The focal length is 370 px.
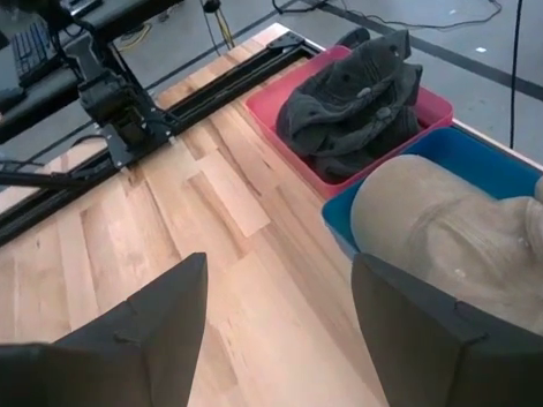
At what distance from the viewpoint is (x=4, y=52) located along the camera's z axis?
1172 mm

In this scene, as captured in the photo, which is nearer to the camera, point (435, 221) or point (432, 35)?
point (435, 221)

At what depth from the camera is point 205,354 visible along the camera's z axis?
0.43m

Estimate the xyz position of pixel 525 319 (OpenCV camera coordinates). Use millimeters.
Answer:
(179, 83, 274)

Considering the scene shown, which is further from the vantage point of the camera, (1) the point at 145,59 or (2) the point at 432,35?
(1) the point at 145,59

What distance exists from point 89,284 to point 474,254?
50.7 centimetres

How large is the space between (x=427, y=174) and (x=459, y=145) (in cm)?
5.9

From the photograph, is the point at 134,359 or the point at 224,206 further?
the point at 224,206

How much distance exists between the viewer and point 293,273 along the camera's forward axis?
0.46 m

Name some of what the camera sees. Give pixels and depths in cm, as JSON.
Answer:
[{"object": "tan hat", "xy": [470, 248], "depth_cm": 33.1}, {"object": "dark grey hat", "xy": [354, 92], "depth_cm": 48.8}]

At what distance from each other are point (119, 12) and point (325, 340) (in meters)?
0.88

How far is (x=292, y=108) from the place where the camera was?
477 mm

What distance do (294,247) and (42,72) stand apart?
881mm

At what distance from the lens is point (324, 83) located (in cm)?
51.5

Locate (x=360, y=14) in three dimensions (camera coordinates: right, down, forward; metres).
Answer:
(0.567, -1.217, 2.439)

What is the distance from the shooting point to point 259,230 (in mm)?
518

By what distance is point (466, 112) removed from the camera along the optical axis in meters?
1.67

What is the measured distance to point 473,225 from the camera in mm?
344
